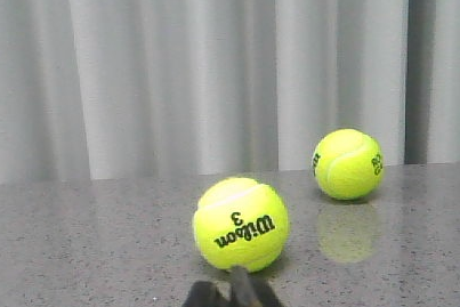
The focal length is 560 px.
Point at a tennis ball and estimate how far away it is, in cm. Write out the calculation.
Location: (242, 225)
Opposite edges: (193, 224), (289, 224)
Apparent span = 289 - 193 = 96 px
Real span: about 6.7 cm
Depth = focal length * real span / apparent span = 560 * 6.7 / 96 = 39.1 cm
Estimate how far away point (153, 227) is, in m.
0.510
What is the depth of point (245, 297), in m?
0.105
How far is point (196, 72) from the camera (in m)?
0.640
